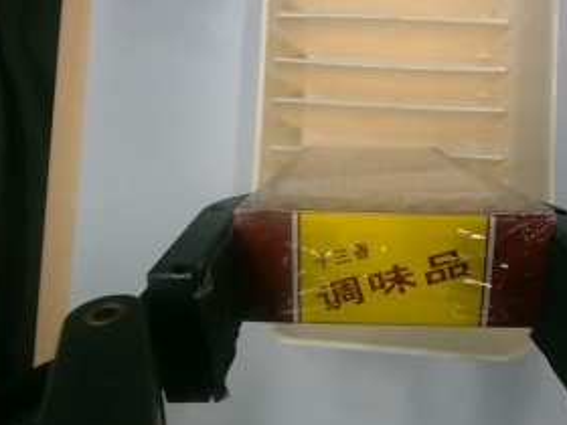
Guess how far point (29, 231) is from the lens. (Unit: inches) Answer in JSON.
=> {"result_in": 14.1}
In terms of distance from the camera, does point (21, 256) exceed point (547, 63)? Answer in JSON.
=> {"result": true}
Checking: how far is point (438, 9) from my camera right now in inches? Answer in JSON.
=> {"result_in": 9.4}
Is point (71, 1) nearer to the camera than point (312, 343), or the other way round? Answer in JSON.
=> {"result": "point (312, 343)"}
